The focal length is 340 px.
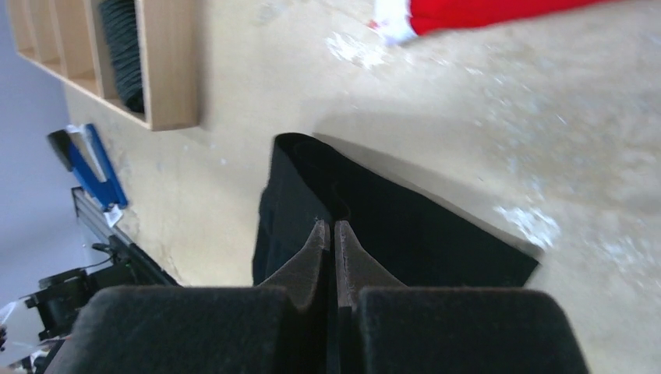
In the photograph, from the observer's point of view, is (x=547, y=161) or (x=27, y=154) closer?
(x=547, y=161)

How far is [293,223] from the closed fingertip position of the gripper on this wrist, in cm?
8.4

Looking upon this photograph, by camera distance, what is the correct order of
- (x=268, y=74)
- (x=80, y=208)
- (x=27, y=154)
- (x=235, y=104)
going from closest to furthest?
(x=268, y=74) < (x=235, y=104) < (x=27, y=154) < (x=80, y=208)

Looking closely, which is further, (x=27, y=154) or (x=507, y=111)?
(x=27, y=154)

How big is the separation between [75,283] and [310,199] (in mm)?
492

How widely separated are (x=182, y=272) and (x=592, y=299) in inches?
18.61

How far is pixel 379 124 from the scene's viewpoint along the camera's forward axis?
22.2 centimetres

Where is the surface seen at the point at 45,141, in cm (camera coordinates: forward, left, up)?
(64.8, 56.5, 10.0)

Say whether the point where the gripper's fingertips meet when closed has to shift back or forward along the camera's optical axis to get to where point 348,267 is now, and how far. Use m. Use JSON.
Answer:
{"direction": "back", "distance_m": 0.059}

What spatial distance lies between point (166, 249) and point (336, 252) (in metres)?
0.474

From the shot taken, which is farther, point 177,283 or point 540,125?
point 177,283

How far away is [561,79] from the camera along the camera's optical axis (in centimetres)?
15.6

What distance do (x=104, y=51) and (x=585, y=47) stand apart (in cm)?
42.4

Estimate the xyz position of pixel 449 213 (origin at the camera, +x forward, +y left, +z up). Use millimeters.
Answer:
(207, -69, -13)

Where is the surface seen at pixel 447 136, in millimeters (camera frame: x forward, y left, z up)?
(197, -64, 33)

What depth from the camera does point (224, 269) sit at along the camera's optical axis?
1.327 feet

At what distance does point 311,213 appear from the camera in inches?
8.13

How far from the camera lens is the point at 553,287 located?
181mm

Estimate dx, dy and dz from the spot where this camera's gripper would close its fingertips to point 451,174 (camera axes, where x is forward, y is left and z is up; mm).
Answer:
(51, -70, 26)

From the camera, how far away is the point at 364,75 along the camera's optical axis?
22.0 centimetres

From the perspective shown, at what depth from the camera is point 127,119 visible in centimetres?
46.5

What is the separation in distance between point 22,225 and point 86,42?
1.556ft

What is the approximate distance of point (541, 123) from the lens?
16.5cm

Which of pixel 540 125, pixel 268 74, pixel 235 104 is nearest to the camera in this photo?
pixel 540 125

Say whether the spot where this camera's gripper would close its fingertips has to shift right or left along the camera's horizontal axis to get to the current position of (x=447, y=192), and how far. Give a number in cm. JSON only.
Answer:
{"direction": "right", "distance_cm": 6.8}

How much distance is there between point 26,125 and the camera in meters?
0.616

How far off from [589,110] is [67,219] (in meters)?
0.923
